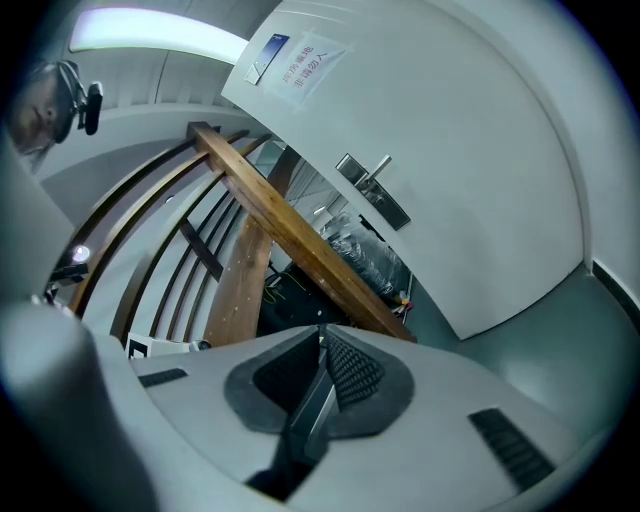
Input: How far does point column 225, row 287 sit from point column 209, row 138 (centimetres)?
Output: ~102.4cm
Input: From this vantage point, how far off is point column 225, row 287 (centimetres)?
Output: ~57.4cm
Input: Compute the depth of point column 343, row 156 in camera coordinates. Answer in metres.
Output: ~0.512m
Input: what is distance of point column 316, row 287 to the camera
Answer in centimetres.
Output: ~142.0cm
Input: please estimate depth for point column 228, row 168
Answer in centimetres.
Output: ~75.1cm
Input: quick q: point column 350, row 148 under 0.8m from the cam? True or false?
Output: True
